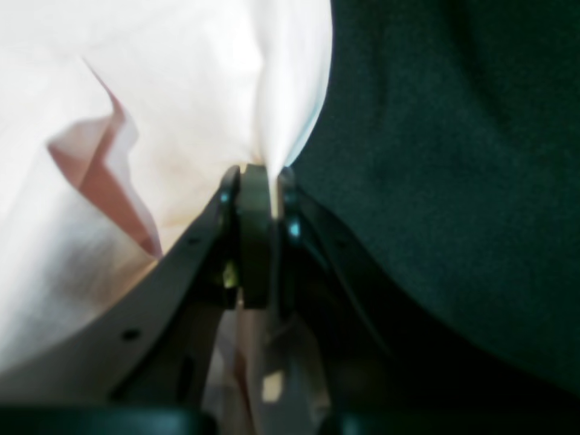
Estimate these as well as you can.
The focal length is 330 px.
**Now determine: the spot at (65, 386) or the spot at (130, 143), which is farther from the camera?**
The spot at (130, 143)

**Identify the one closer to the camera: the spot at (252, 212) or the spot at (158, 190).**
The spot at (252, 212)

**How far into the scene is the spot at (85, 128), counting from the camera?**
Roughly 11.7 centimeters

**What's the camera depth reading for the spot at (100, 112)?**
Roughly 11.9 centimeters

